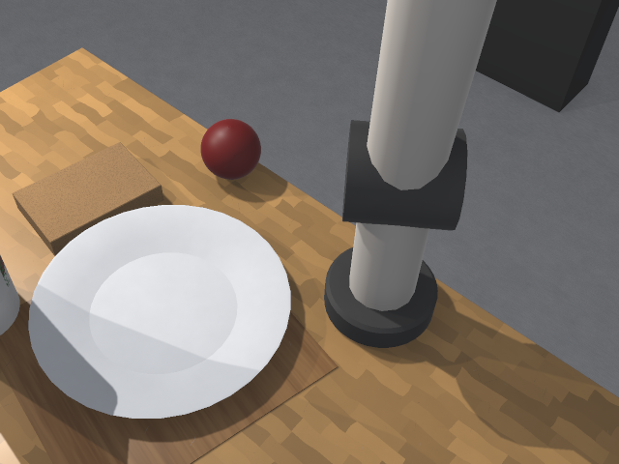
- distance from camera to the box at <87, 195> in cm?
- About 85.9 cm.
- From the camera, how far is the plate at <160, 311> in cm?
- About 78.5 cm.
- Is it the case that the spot at pixel <429, 252> lies farther from the camera than the ball at <230, 149>? Return a boolean.
- True
- What's the range from the camera to the spot at pixel <187, 246> in cm?
- About 84.0 cm.
- I'd like the distance from the camera to the spot at pixel <546, 50>. Give it in cm.
- About 229.4 cm.
- Let me check the distance from the box at <87, 195> to the plate at <160, 311>. Give it in cm.
- About 17.6 cm.
